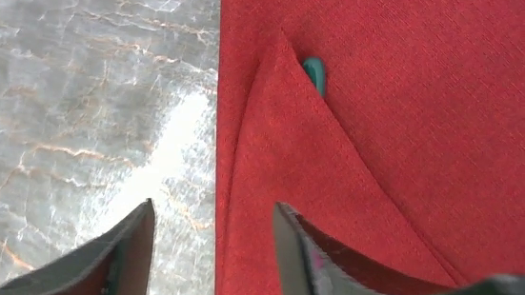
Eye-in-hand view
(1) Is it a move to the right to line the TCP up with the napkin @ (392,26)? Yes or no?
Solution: Yes.
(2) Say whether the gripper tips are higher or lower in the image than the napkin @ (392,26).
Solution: The gripper tips are lower in the image.
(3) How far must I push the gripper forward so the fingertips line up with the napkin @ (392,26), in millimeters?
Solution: The napkin @ (392,26) is 121 millimeters ahead.
